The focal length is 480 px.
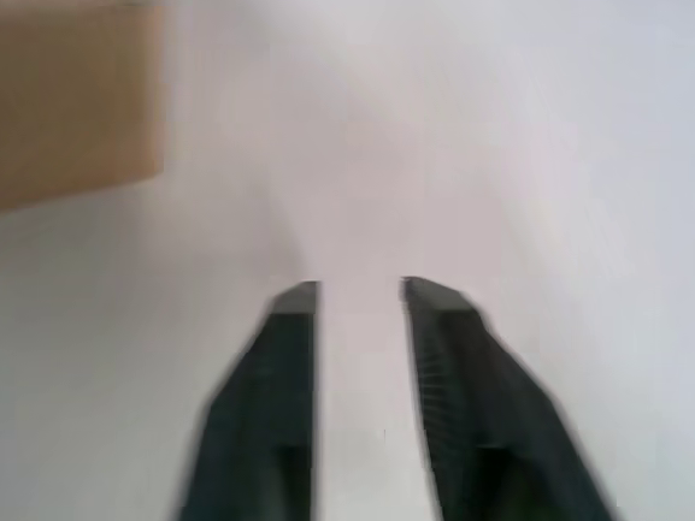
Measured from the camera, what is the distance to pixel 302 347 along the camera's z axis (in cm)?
7.1

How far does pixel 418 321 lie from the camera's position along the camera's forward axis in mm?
85

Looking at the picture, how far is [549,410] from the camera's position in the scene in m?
0.064

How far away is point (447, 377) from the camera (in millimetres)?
68

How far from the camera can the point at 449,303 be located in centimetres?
8.0

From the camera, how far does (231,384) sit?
6.8 centimetres
